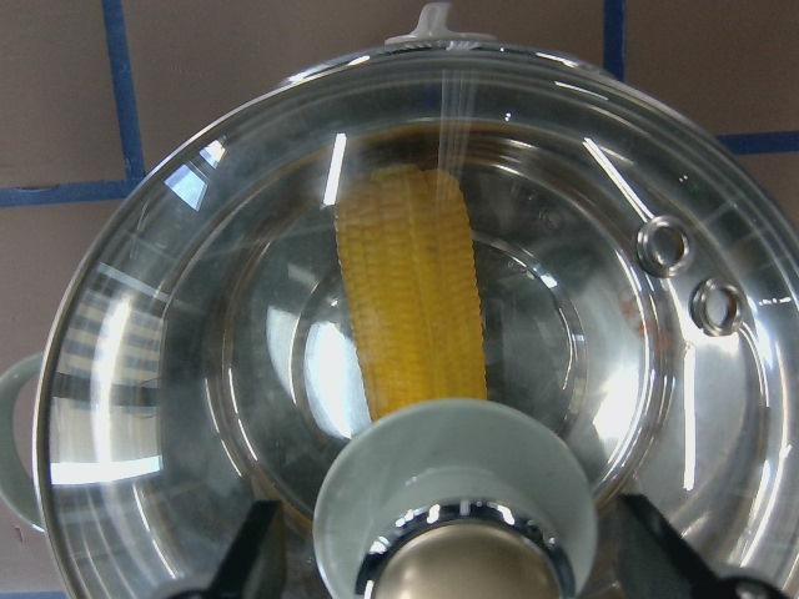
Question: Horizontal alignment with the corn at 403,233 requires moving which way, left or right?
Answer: left

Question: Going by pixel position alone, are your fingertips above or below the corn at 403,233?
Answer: below

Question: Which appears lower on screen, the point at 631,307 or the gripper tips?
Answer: the gripper tips

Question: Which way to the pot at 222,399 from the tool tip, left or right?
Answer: left

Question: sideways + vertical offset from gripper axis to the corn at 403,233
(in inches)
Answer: left: 0.5, up: 3.1

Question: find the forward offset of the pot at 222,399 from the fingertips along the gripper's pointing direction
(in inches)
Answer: 3.0

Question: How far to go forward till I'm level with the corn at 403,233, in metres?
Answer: 0.049

